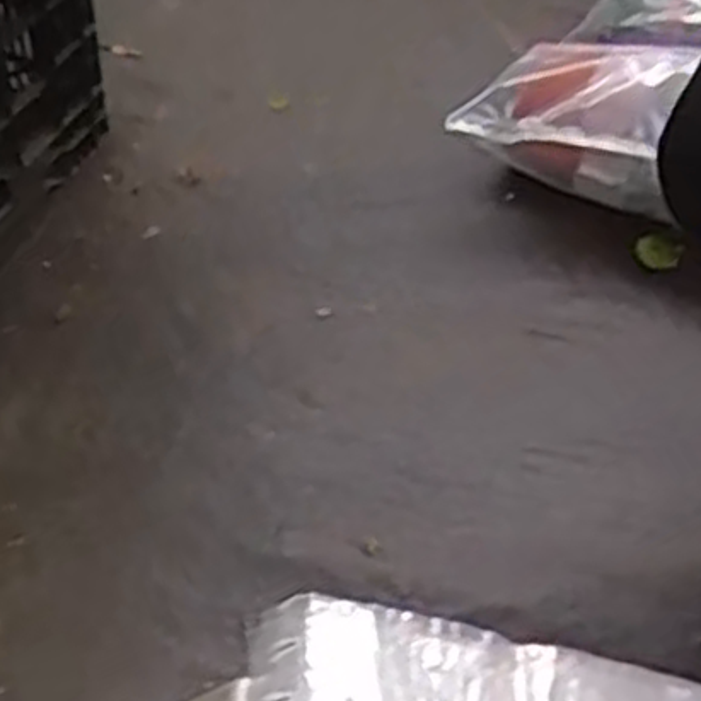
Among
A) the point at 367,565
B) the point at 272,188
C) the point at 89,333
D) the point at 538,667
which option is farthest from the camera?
the point at 272,188

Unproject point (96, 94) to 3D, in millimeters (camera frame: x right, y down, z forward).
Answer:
(-213, -215, 910)

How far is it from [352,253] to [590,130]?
0.626 ft

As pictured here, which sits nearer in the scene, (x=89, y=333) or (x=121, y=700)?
(x=121, y=700)

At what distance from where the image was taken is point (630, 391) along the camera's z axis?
2.631 ft

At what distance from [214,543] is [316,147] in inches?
14.59

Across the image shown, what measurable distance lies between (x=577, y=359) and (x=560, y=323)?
3.4cm

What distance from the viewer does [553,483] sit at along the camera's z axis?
75.9 centimetres

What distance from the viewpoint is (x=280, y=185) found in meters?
0.91

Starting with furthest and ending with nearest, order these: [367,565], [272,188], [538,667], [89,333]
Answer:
[272,188] → [89,333] → [367,565] → [538,667]

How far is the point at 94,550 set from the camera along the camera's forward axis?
0.71m

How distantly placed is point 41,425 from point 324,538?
0.21m

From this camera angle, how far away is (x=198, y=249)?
87.3cm

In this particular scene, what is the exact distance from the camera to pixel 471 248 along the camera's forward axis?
892 millimetres

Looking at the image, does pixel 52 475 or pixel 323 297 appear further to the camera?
pixel 323 297

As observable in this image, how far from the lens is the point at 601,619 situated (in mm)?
709

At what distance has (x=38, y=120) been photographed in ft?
2.74

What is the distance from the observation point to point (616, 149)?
0.83 metres

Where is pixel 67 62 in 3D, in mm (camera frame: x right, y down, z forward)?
(-218, -224, 836)

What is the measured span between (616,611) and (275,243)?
0.36m

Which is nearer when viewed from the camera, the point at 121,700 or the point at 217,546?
the point at 121,700

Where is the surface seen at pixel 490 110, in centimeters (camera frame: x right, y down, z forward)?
(9.8, -17.5, 83.6)

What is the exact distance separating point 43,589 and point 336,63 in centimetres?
55.5
